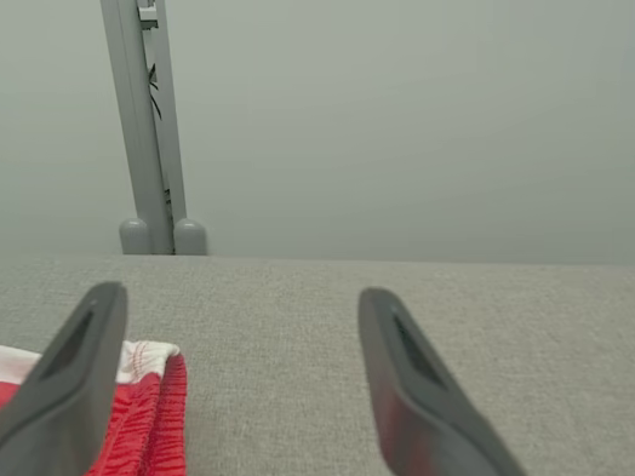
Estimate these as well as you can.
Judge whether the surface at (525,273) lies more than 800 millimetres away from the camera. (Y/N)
N.
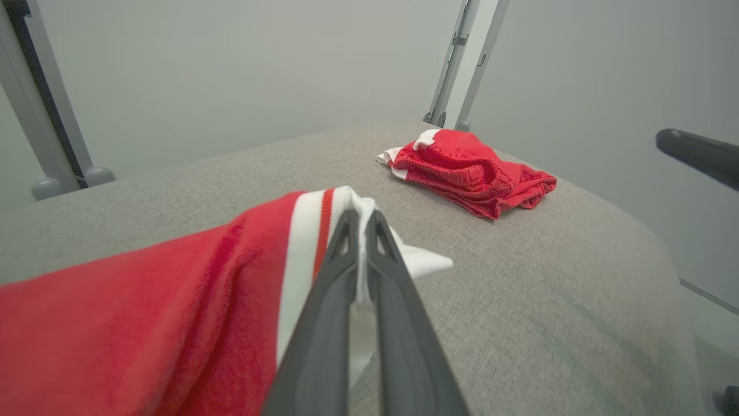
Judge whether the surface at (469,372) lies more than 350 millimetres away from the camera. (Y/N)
N.
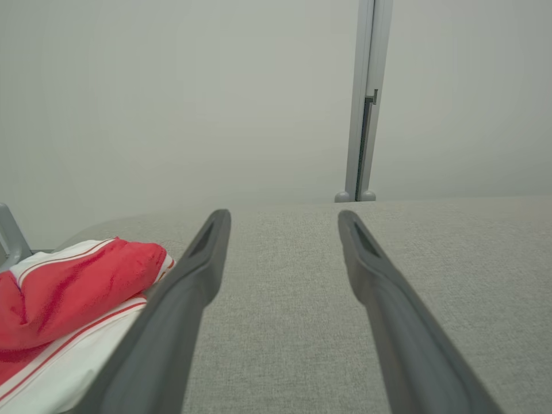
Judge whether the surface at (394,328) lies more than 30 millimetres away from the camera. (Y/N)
Y.
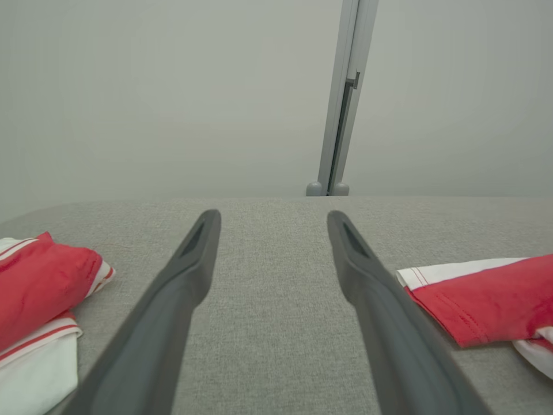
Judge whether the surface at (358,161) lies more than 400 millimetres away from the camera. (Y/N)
Y.
